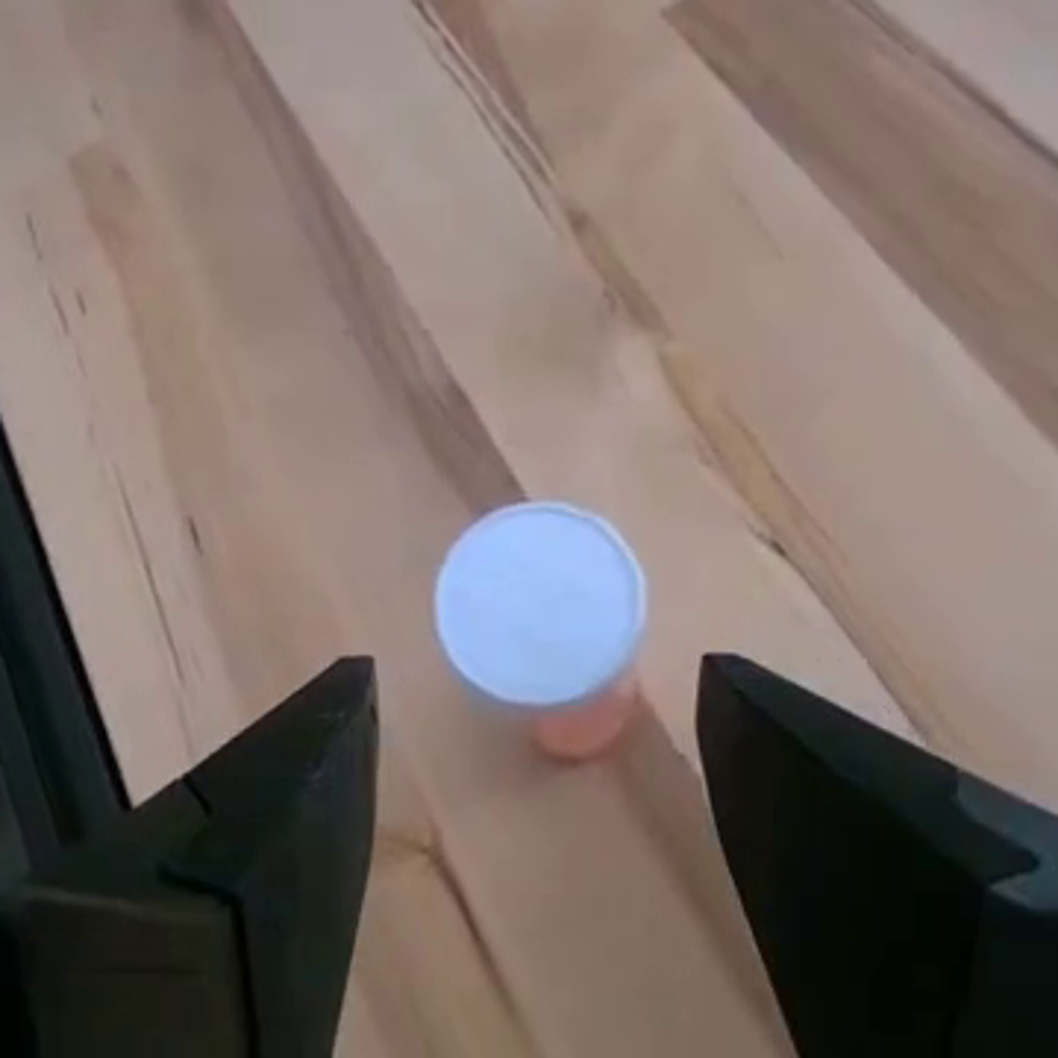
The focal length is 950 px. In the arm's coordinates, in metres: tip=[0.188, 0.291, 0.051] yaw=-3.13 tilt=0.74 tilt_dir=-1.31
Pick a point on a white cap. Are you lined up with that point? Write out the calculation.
White cap: at (539, 601)
Spot straight below the gripper: (556, 693)
Error right in the picture ~ -0.002 m
Error up in the picture ~ 0.011 m
Picture right, in the arm's axes = (cos(yaw), sin(yaw)) = (cos(-3.13), sin(-3.13)) = (-1.000, -0.012)
Picture up, in the arm's axes = (-sin(yaw), cos(yaw)) = (0.012, -1.000)
Move = error right * picture right + error up * picture up = -0.002 * (-1.000, -0.012) + 0.011 * (0.012, -1.000) = (0.002, -0.011) m
New position = tip + move = (0.188, 0.291) + (0.002, -0.011) = (0.190, 0.280) m
Distance to move = sqrt(0.002**2 + (-0.011)**2) = 0.011 m
Lined up (within 0.02 m)? 0.011 < 0.02, so yes
